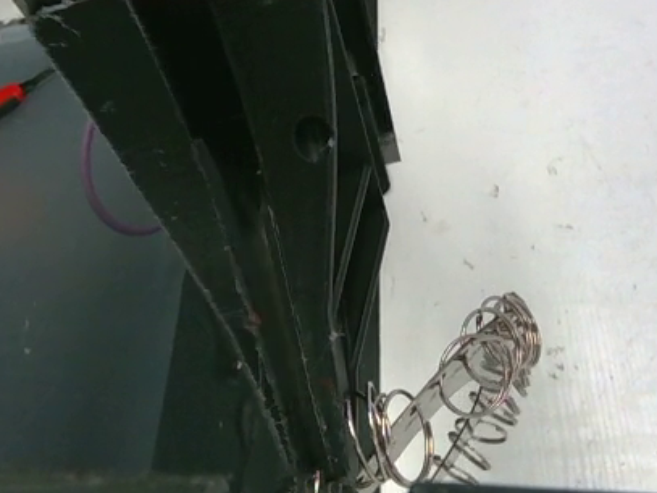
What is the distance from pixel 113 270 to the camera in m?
0.54

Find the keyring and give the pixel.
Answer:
(485, 369)

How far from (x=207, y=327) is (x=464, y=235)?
0.20 metres

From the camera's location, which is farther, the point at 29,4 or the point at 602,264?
the point at 602,264

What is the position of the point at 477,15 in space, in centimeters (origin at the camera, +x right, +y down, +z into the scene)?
(14.1, -21.9, 58.9)

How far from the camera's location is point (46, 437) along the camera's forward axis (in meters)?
0.47

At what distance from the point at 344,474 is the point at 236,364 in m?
0.32

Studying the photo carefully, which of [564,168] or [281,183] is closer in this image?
[281,183]

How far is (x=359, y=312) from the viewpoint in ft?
0.52

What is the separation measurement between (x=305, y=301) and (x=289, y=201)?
0.071ft

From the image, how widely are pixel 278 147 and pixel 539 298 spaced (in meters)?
0.35

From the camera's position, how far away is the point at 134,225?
557 mm

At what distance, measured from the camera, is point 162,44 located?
0.12 m

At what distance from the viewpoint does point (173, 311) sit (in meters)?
0.50

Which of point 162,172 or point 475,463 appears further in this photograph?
point 475,463

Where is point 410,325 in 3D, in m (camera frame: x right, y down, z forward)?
(0.057, 0.055, 0.452)

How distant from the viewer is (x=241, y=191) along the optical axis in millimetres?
129

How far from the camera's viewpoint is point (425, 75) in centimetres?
56.8
